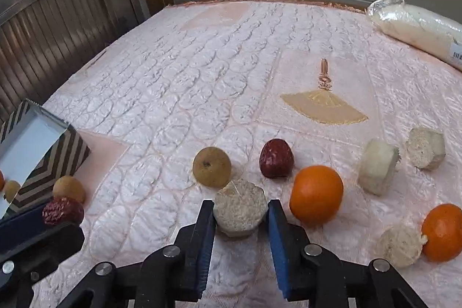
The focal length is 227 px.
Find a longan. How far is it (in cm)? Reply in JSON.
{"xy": [212, 166], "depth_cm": 13.1}
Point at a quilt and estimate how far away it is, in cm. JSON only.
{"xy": [198, 80], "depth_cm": 22.7}
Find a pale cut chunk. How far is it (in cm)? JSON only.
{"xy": [239, 207], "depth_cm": 11.3}
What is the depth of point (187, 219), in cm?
13.1
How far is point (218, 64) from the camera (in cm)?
24.0
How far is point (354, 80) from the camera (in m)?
0.196
